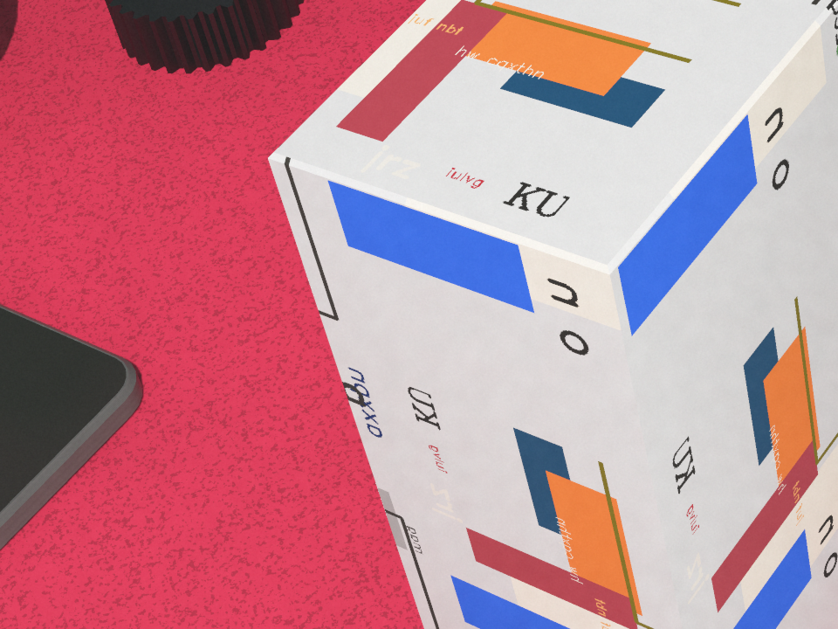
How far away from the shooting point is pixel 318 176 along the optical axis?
334mm

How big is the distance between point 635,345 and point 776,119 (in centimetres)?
4.2

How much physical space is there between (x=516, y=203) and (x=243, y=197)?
26.7 centimetres

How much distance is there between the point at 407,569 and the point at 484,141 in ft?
0.34

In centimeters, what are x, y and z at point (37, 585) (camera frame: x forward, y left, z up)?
(49.7, 8.4, -6.0)

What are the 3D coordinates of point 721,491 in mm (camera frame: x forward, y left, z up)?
(355, -48, -28)

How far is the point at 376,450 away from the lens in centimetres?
38.1

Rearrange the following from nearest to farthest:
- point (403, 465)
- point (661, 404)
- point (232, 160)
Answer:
point (661, 404) < point (403, 465) < point (232, 160)

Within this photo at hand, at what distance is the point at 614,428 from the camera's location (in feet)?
1.09

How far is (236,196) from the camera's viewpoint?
1.903 ft

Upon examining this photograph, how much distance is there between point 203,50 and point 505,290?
1.014 ft

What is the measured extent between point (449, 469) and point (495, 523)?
1.2cm

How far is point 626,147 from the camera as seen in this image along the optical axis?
0.32 metres

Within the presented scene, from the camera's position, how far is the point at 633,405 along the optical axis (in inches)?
12.75

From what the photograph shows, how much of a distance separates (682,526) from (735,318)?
3.4cm

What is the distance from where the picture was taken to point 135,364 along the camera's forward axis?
0.54 metres

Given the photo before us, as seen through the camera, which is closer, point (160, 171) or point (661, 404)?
point (661, 404)

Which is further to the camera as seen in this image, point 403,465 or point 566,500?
point 403,465

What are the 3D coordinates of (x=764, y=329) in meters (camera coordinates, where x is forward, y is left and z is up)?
(0.350, -0.054, -0.002)

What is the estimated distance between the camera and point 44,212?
59.2 centimetres

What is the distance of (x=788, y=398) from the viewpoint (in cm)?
36.5

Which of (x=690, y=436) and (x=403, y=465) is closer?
(x=690, y=436)

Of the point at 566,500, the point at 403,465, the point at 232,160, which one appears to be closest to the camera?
the point at 566,500
